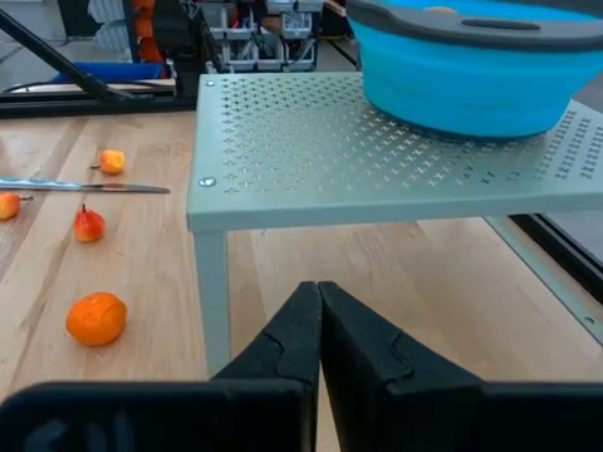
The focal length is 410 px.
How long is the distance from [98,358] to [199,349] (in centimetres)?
7.5

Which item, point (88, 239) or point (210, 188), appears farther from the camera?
point (88, 239)

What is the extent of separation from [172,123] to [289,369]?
66.3cm

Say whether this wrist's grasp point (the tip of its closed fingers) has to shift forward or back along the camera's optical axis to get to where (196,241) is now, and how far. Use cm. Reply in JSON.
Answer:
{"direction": "forward", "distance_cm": 9.9}

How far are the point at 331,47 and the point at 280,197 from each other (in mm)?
3979

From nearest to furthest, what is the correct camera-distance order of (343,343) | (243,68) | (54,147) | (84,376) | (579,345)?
(343,343)
(84,376)
(579,345)
(54,147)
(243,68)

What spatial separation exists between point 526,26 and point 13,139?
670mm

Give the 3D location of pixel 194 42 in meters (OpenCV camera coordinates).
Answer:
(-0.173, -0.295, 0.641)

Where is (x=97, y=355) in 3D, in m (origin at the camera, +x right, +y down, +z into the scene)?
(-0.156, 0.099, 0.298)

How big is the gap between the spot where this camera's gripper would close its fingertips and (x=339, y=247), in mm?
314

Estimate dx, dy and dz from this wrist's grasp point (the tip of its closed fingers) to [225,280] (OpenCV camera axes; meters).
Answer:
(-0.047, 0.012, 0.118)

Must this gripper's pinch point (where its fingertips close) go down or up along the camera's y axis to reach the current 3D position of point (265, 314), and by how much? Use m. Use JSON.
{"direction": "down", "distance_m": 0.056}

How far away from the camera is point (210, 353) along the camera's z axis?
258 millimetres

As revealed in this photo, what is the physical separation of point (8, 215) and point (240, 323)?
30.0 cm

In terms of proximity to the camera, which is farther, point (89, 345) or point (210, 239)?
point (89, 345)

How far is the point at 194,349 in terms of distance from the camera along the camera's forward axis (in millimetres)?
309

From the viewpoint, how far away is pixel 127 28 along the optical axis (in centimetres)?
248.7

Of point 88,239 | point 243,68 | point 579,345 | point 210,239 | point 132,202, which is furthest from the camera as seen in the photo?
point 243,68

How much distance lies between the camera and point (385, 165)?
0.807ft

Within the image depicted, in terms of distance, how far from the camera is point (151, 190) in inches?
19.17

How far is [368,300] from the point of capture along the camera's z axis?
1.194 feet

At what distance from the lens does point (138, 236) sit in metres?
0.42

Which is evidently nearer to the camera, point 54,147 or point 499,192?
point 499,192

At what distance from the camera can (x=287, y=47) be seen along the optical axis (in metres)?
2.30

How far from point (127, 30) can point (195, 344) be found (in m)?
2.75

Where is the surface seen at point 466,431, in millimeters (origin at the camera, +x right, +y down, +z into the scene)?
(15, 19, 38)

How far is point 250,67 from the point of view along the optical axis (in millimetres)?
2262
